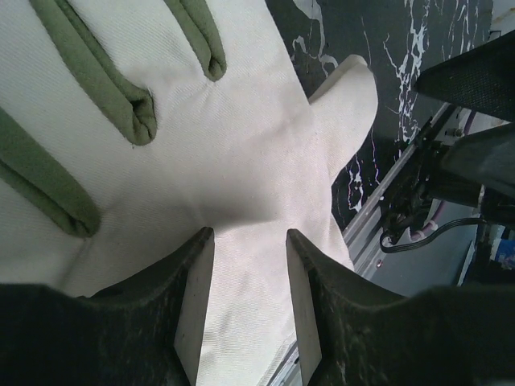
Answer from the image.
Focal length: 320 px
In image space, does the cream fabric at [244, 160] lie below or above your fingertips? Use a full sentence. In the photo, the cream fabric at [244, 160] is above the fingertips.
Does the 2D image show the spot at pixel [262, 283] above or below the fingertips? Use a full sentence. The spot at pixel [262, 283] appears below the fingertips in the 2D image.
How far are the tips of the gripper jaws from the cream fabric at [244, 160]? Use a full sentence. The cream fabric at [244, 160] sits 3.6 cm from the gripper's fingertips.
